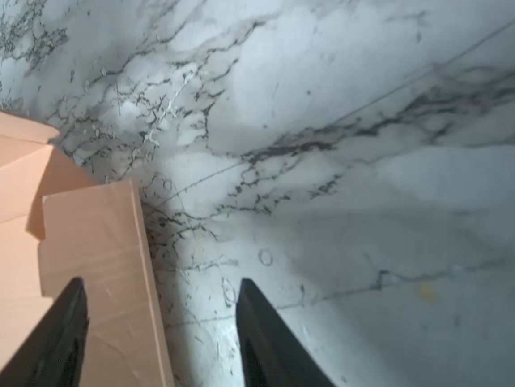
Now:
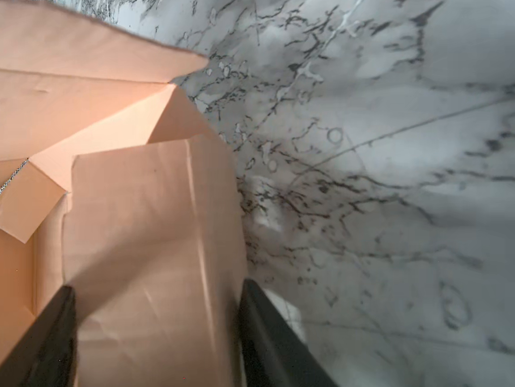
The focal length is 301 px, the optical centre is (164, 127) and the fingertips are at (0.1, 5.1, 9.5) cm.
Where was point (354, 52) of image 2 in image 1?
[175, 127]
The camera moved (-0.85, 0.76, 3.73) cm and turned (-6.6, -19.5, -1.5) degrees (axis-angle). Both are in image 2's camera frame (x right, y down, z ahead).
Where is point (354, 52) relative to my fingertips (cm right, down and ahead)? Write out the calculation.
In image 1: (175, 127)
Lens distortion: small
With the camera's turn undone = (175, 127) rotated by (6.6, 19.5, 1.5) degrees = (284, 92)
Shift in x = 284 − 354 = -70 px
Pixels from centre = 284 − 164 = 120 px
Depth = (focal length × move right − pixels from centre × move ahead) / shift = (301 × (-0.85) − 120 × 3.73) / (-70) = (-255.85 − 447.6) / (-70) = -703.45 / (-70) = 10.0 cm
Right of the camera ≈ 6.3 cm
Down from the camera ≈ -2.3 cm
Offset = (right, down, depth) − fingertips = (6.3, -2.3, 10.0) − (0.1, 5.1, 9.5) = (6.2, -7.4, 0.5) cm
Between the fingers? no
